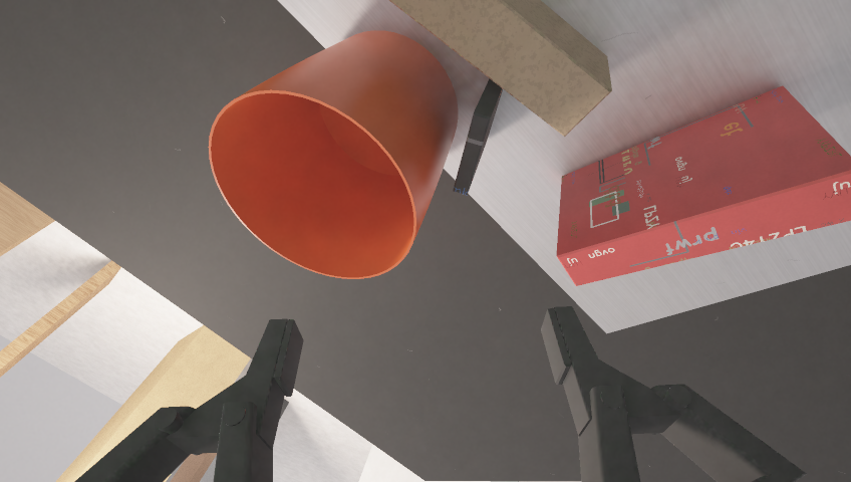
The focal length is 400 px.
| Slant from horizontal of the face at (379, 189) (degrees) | 86 |
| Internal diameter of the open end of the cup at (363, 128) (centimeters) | 9.4 |
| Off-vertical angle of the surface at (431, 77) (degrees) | 4 |
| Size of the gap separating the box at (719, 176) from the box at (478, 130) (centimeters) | 4.9 |
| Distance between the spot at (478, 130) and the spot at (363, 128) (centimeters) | 5.3 |
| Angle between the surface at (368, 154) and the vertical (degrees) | 90 |
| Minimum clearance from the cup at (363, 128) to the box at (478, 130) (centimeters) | 0.9 |
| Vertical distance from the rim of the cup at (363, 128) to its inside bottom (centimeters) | 9.0 |
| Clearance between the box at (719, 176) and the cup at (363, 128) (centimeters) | 6.4 |
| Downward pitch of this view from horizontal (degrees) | 45 |
